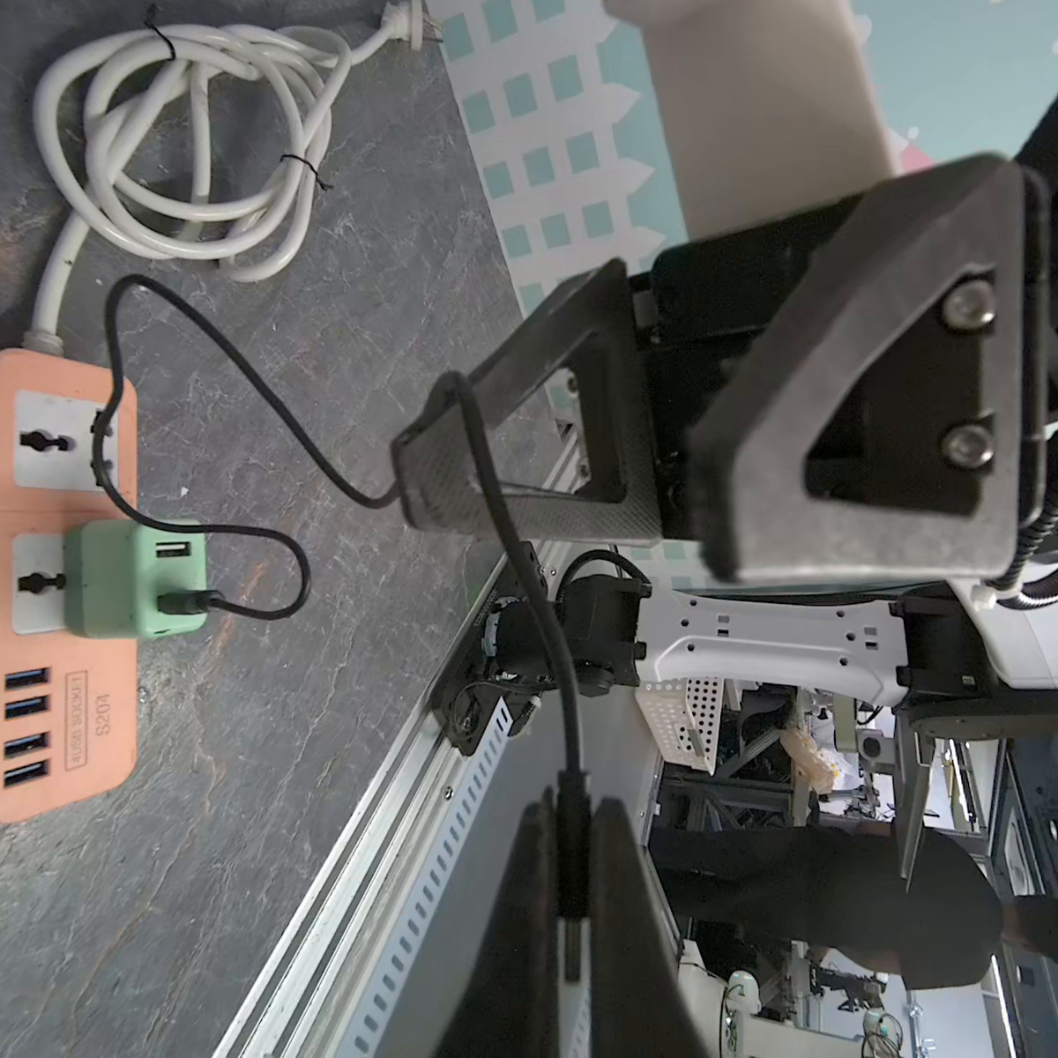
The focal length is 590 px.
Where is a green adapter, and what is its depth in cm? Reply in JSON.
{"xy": [133, 567], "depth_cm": 20.7}
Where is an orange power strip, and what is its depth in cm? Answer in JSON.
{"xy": [39, 689], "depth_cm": 21.5}
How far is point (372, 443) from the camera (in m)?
0.422
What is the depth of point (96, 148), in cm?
25.9
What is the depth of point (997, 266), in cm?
9.6
